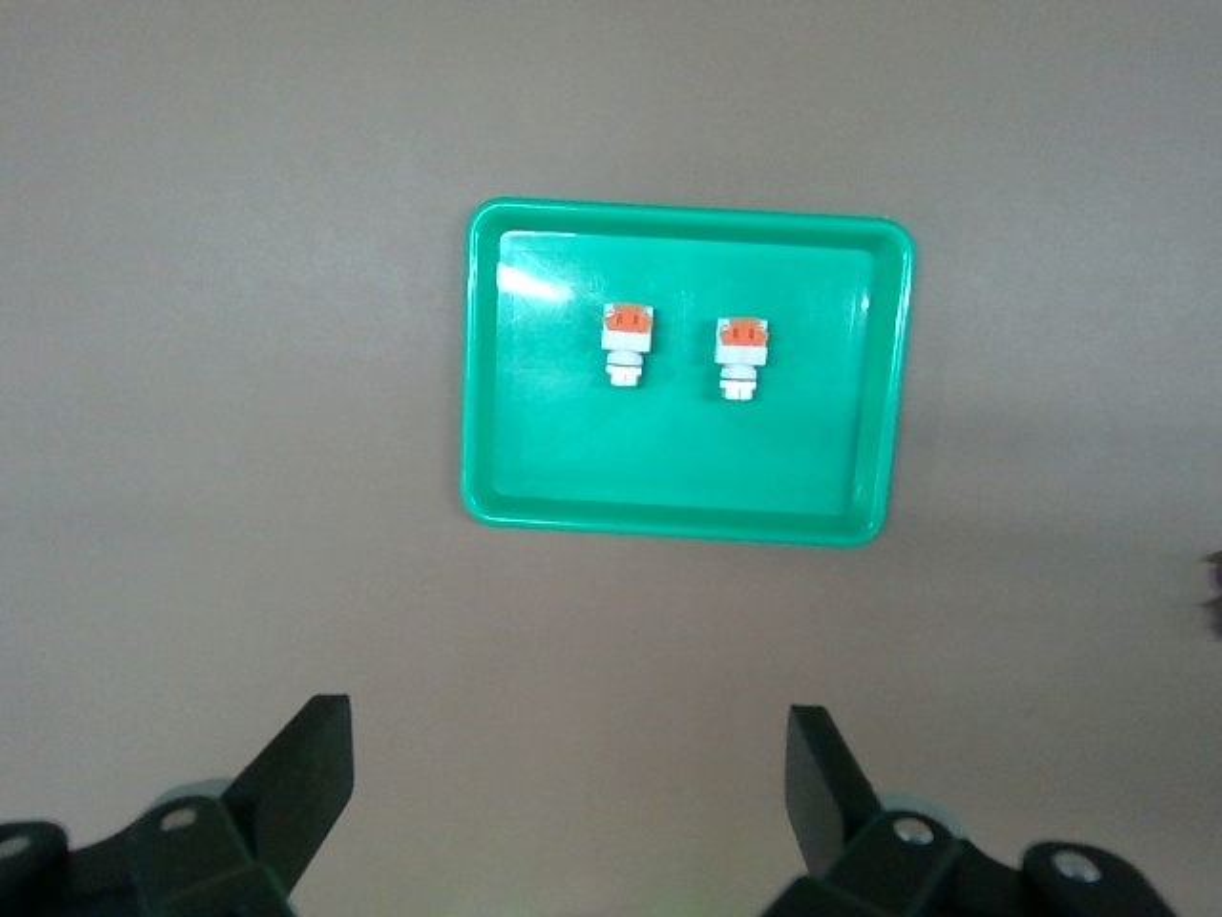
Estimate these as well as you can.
breadth of the green tray located at (x=575, y=453): 33.6 centimeters
the green tray located at (x=575, y=453) depth estimate: 60.6 centimeters
